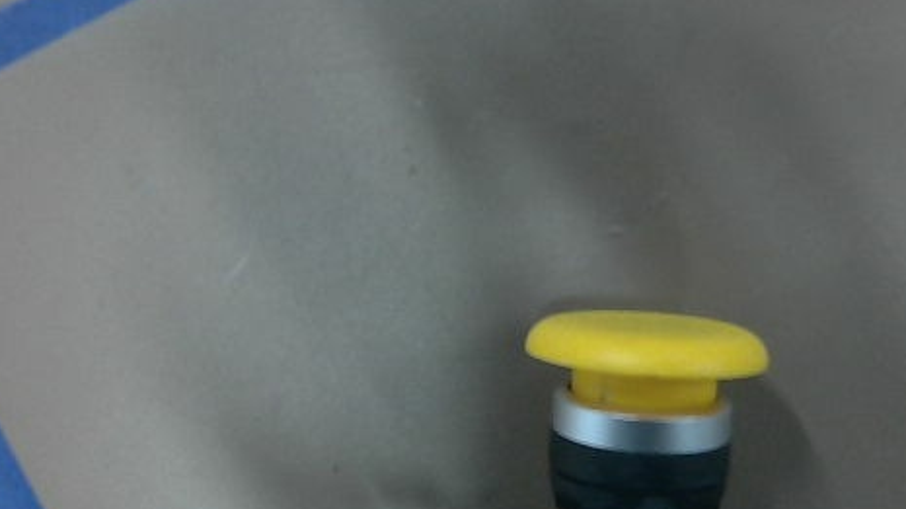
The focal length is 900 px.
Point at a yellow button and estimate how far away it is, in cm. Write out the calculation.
Location: (641, 363)
Edge pixels: (546, 361), (768, 361)
Size in the image = 768 - 546 = 222 px
True size ≈ 3.5 cm
Depth = focal length * true size / size in the image = 900 * 3.5 / 222 = 14.2 cm
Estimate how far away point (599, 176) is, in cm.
16.7
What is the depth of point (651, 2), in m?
0.167
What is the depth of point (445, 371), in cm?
16.7
